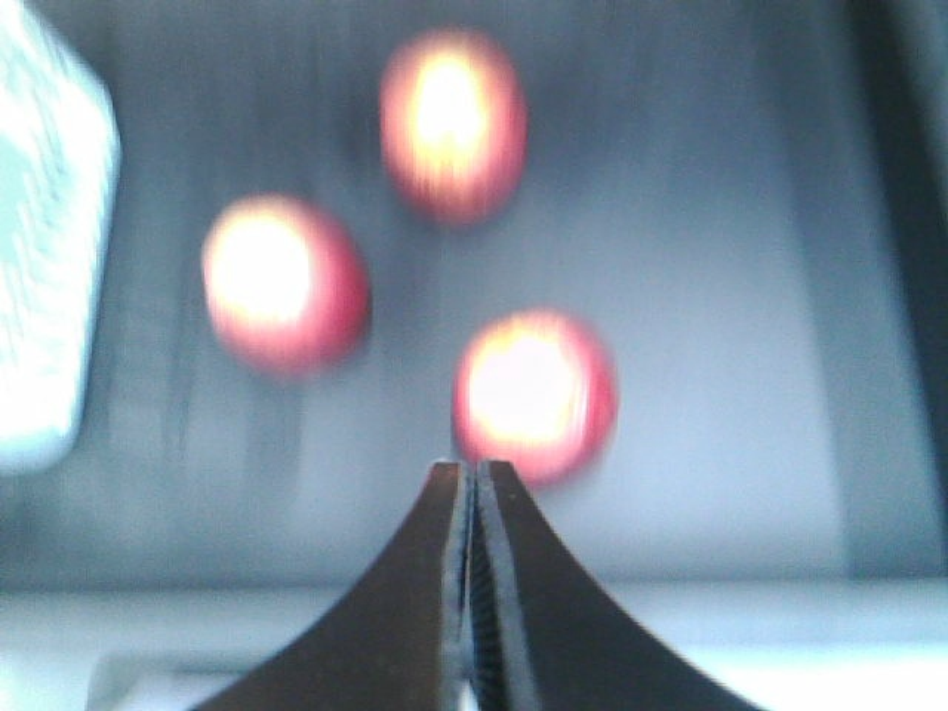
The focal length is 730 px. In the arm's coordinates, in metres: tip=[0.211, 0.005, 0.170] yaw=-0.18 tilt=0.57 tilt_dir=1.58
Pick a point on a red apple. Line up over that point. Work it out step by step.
Red apple: pixel (452, 102)
Where the gripper would land: (529, 489)
Error right in the picture ≈ -0.038 m
Error up in the picture ≈ 0.188 m
Picture right, in the arm's axes = (cos(yaw), sin(yaw)) = (cos(-0.18), sin(-0.18)) = (0.984, -0.179)
Picture up, in the arm's axes = (-sin(yaw), cos(yaw)) = (0.179, 0.984)
Move = error right × picture right + error up × picture up = -0.038 × (0.984, -0.179) + 0.188 × (0.179, 0.984) = (-0.004, 0.192) m
Goal = tip + move = (0.211, 0.005) + (-0.004, 0.192) = (0.207, 0.197) m
Distance to move = √((-0.004)² + 0.192²) = 0.192 m
Already lined up (within 0.02 m)? 0.192 ≥ 0.02, so no
